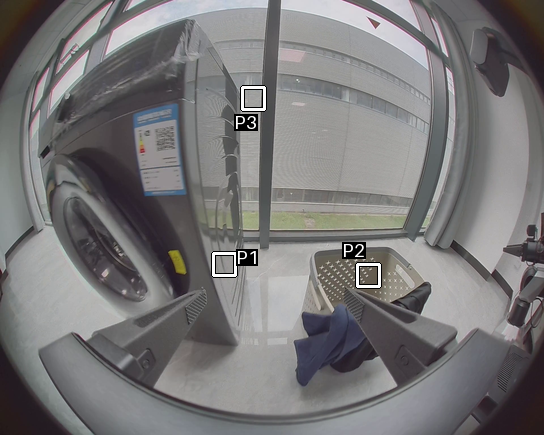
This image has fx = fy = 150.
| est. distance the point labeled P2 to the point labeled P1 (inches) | 23.4 |
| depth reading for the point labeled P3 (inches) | 27.3 |
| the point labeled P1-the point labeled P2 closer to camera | point labeled P1 |
